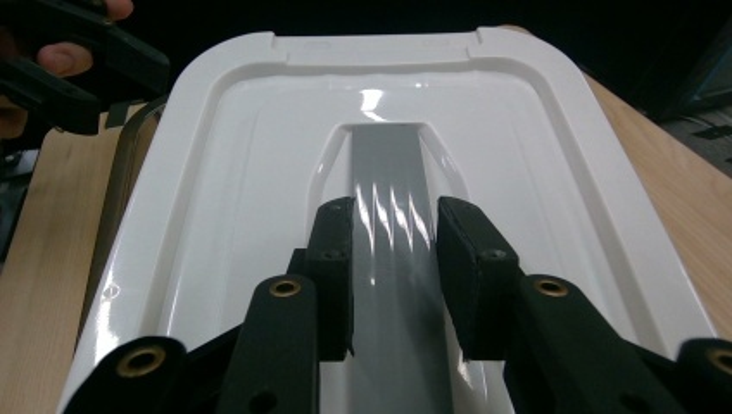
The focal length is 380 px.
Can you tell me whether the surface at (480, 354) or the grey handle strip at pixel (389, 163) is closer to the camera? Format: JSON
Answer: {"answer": "surface at (480, 354)"}
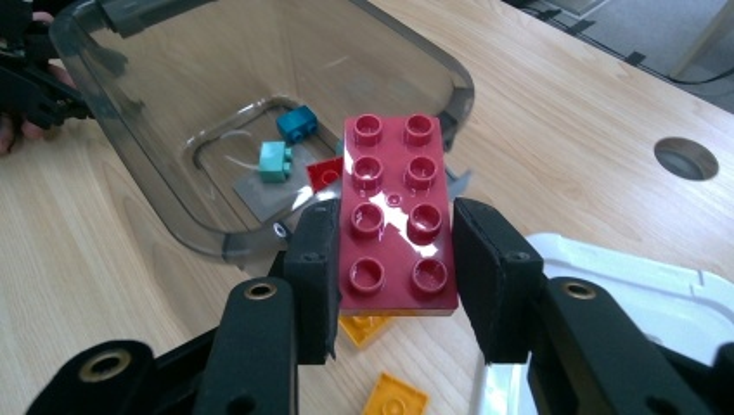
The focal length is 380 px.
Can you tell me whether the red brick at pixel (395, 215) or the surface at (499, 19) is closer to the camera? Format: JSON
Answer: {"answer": "red brick at pixel (395, 215)"}
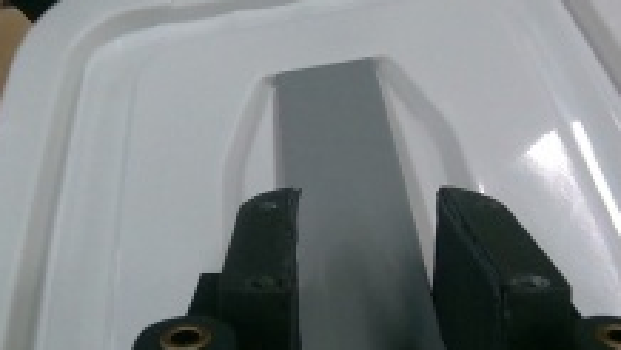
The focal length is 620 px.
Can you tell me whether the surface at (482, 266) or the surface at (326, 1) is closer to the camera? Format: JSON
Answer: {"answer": "surface at (482, 266)"}
